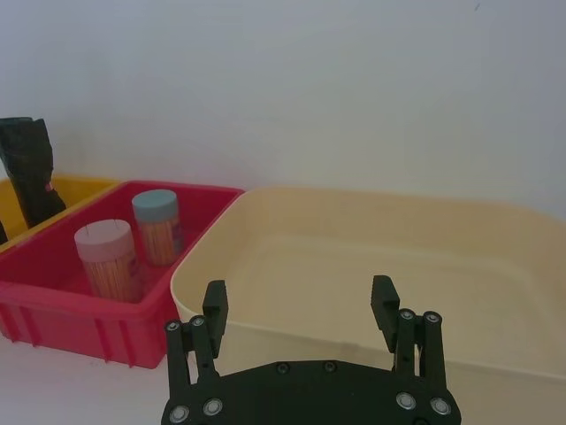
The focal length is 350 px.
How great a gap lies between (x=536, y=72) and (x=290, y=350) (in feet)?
1.248

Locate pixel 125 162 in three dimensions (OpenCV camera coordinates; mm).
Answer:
(-233, -73, 511)

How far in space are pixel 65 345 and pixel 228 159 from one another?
11.00 inches

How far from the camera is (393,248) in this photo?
1.486 feet

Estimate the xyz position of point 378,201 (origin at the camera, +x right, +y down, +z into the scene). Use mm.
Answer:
(118, -13, 436)

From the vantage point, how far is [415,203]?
1.399 feet

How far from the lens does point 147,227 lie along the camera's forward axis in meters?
0.399

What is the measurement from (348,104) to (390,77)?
0.053m

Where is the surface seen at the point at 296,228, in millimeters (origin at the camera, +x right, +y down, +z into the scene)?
(18, 23, 473)

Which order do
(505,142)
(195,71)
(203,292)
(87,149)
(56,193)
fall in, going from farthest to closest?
(87,149) → (56,193) → (195,71) → (505,142) → (203,292)

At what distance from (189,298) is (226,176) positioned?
0.225m

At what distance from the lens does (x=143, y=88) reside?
45.9 cm

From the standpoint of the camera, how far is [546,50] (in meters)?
0.350

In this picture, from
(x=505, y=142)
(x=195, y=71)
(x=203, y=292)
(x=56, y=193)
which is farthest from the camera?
(x=56, y=193)

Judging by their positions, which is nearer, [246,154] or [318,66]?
[318,66]

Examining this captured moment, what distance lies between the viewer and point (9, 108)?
51.6cm

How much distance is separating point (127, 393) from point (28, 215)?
0.306 m

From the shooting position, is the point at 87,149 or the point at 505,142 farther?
the point at 87,149

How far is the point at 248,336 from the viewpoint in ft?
0.627

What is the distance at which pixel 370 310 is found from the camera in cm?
36.0

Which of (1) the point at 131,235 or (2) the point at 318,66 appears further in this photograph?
(2) the point at 318,66

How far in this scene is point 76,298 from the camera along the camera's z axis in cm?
27.1

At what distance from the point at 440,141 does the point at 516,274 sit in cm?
18.0
